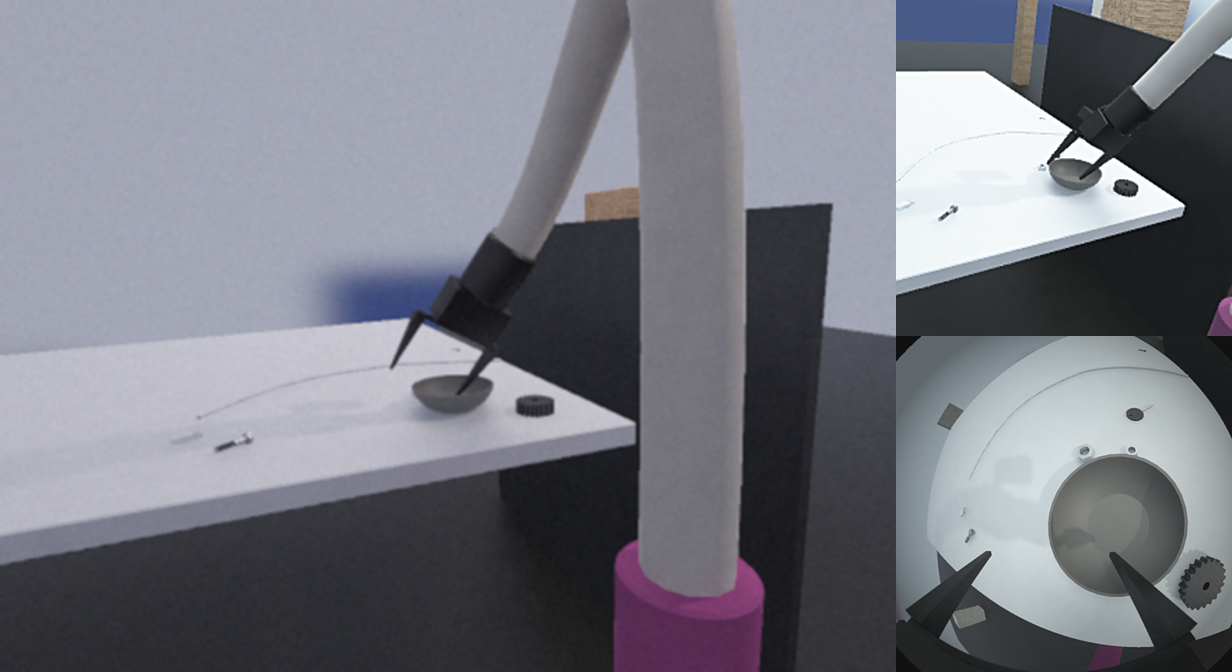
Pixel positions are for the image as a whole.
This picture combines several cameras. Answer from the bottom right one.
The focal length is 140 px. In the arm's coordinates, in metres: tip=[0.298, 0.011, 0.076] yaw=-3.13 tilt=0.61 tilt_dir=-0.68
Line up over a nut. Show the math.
Nut: at (1083, 450)
Spot straight below the gripper: (1059, 553)
Gap right in the picture ≈ 0.018 m
Gap up in the picture ≈ 0.116 m
Picture right, in the arm's axes = (cos(yaw), sin(yaw)) = (cos(-3.13), sin(-3.13)) = (-1.000, -0.012)
Picture up, in the arm's axes = (-sin(yaw), cos(yaw)) = (0.012, -1.000)
Move = gap right × picture right + gap up × picture up = 0.018 × (-1.000, -0.012) + 0.116 × (0.012, -1.000) = (-0.017, -0.116) m
Goal = tip + move = (0.298, 0.011) + (-0.017, -0.116) = (0.281, -0.105) m
Distance to move = √((-0.017)² + (-0.116)²) = 0.117 m
Lined up before the move (within 0.02 m)? 0.117 ≥ 0.02, so no
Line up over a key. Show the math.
Key: at (1137, 413)
Spot straight below the gripper: (1059, 553)
Gap right in the picture ≈ 0.099 m
Gap up in the picture ≈ 0.161 m
Picture right, in the arm's axes = (cos(yaw), sin(yaw)) = (cos(-3.13), sin(-3.13)) = (-1.000, -0.012)
Picture up, in the arm's axes = (-sin(yaw), cos(yaw)) = (0.012, -1.000)
Move = gap right × picture right + gap up × picture up = 0.099 × (-1.000, -0.012) + 0.161 × (0.012, -1.000) = (-0.097, -0.162) m
Goal = tip + move = (0.298, 0.011) + (-0.097, -0.162) = (0.201, -0.151) m
Distance to move = √((-0.097)² + (-0.162)²) = 0.189 m
Lined up before the move (within 0.02 m)? 0.189 ≥ 0.02, so no
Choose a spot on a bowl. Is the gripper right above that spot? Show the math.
Bowl: at (1117, 521)
Spot straight below the gripper: (1059, 553)
Gap right in the picture ≈ 0.050 m
Gap up in the picture ≈ 0.027 m
Picture right, in the arm's axes = (cos(yaw), sin(yaw)) = (cos(-3.13), sin(-3.13)) = (-1.000, -0.012)
Picture up, in the arm's axes = (-sin(yaw), cos(yaw)) = (0.012, -1.000)
Move = gap right × picture right + gap up × picture up = 0.050 × (-1.000, -0.012) + 0.027 × (0.012, -1.000) = (-0.050, -0.028) m
Goal = tip + move = (0.298, 0.011) + (-0.050, -0.028) = (0.248, -0.017) m
Distance to move = √((-0.050)² + (-0.028)²) = 0.057 m
Lined up (within 0.02 m)? 0.057 ≥ 0.02, so no
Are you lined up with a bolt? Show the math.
Bolt: at (971, 533)
Spot straight below the gripper: (1059, 553)
Gap right in the picture ≈ -0.226 m
Gap up in the picture ≈ 0.010 m
Picture right, in the arm's axes = (cos(yaw), sin(yaw)) = (cos(-3.13), sin(-3.13)) = (-1.000, -0.012)
Picture up, in the arm's axes = (-sin(yaw), cos(yaw)) = (0.012, -1.000)
Move = gap right × picture right + gap up × picture up = -0.226 × (-1.000, -0.012) + 0.010 × (0.012, -1.000) = (0.226, -0.007) m
Goal = tip + move = (0.298, 0.011) + (0.226, -0.007) = (0.524, 0.004) m
Distance to move = √(0.226² + (-0.007)²) = 0.226 m
Lined up (within 0.02 m)? 0.226 ≥ 0.02, so no
